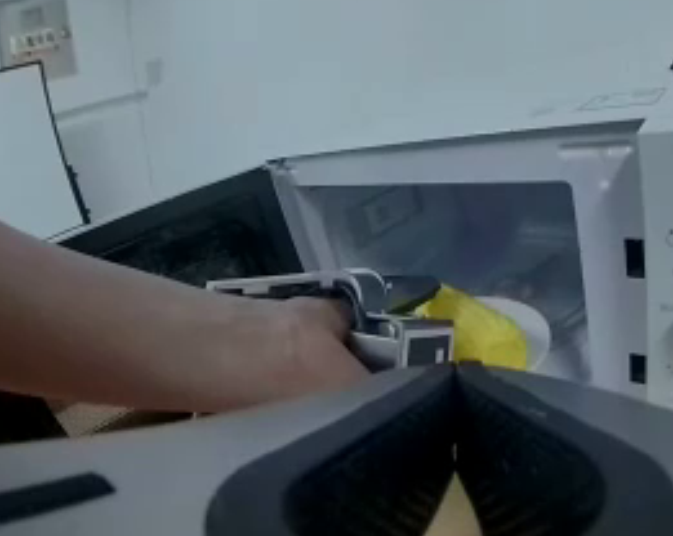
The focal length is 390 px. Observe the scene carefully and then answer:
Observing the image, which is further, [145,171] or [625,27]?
[145,171]

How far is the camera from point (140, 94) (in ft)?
7.399

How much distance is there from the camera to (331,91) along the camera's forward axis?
1053mm

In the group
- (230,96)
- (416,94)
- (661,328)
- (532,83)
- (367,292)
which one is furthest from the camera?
(230,96)

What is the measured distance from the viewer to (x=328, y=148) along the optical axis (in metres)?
0.313

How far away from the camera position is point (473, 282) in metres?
0.449

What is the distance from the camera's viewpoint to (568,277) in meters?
0.355

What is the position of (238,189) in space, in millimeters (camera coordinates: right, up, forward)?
(-90, 68, 360)

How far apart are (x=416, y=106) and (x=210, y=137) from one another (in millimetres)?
1287

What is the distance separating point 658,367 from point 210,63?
72.04 inches

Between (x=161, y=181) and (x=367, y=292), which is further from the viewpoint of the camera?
(x=161, y=181)

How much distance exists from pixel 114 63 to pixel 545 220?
261.7 centimetres

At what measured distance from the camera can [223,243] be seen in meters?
0.370

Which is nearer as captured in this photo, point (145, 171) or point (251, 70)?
point (251, 70)

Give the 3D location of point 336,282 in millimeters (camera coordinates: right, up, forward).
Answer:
(0, -8, 240)

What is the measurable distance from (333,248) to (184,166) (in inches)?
83.96

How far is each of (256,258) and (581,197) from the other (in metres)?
0.298

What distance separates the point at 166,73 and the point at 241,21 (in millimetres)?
964

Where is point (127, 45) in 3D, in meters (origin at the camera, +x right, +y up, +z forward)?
(-1.362, 1.252, 2.139)

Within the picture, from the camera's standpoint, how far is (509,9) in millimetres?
559

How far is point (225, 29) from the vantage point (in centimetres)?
136.7

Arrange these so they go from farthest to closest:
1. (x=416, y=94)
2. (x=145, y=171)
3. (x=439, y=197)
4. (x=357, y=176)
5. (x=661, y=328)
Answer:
(x=145, y=171)
(x=416, y=94)
(x=439, y=197)
(x=357, y=176)
(x=661, y=328)

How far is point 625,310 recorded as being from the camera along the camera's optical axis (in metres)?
0.171
